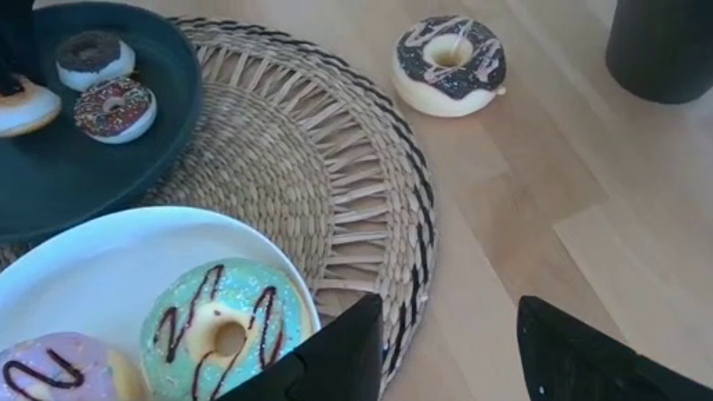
Which should be considered closer to the gripper's fingertips, the round dark plate at 51,179 or the chocolate-and-cream donut at 448,75?
Answer: the chocolate-and-cream donut
Tell me if the white plate at 86,282 is on the left or right side of the fingertips as seen in the image.
Answer: left
is the white plate at 86,282 down or up from the chocolate-and-cream donut at 448,75 in the photo? one word answer
Answer: down
